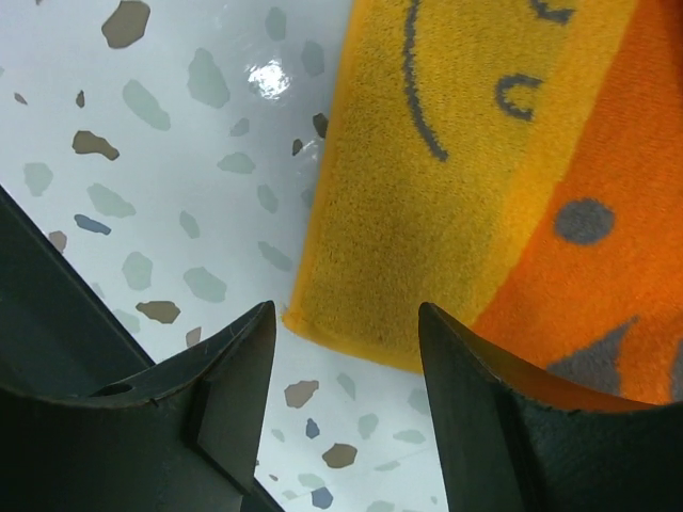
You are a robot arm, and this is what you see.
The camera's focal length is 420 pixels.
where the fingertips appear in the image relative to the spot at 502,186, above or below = below
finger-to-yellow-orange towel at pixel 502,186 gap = 7.2 cm
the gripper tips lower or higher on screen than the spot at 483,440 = higher
